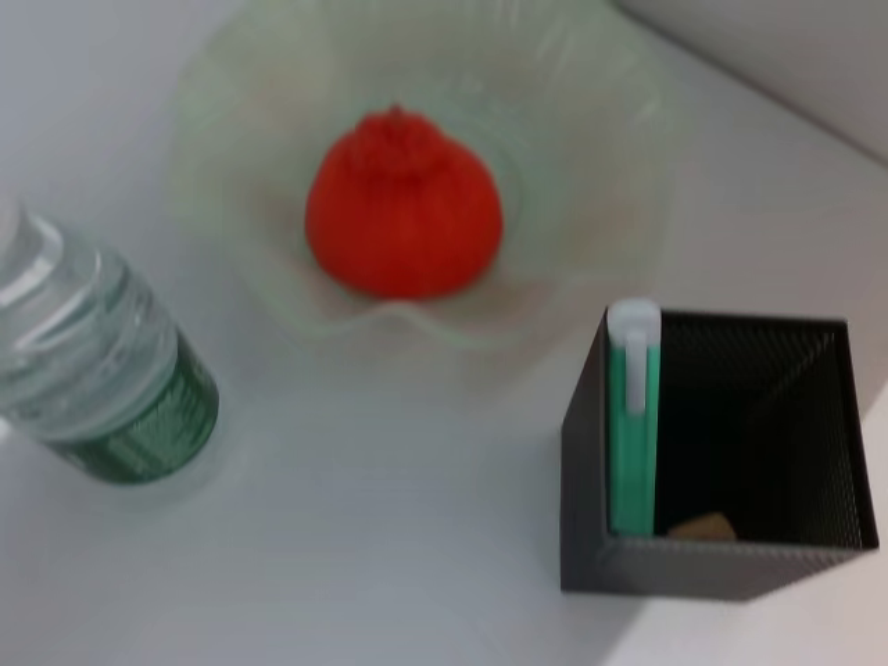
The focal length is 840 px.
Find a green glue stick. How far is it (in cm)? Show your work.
Location: (632, 433)
Edges: (609, 417), (656, 417)
Size in pixels = 656 - 609 = 47 px
Physical size: about 1.5 cm
Depth = focal length * physical size / size in pixels = 840 * 1.5 / 47 = 26.8 cm
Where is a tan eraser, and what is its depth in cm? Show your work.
Location: (699, 525)
Edges: (675, 526), (731, 526)
Size in pixels = 731 - 675 = 56 px
Physical size: about 2.1 cm
Depth = focal length * physical size / size in pixels = 840 * 2.1 / 56 = 31.5 cm
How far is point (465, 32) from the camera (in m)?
0.419
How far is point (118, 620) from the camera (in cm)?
31.3
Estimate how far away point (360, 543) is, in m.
0.328
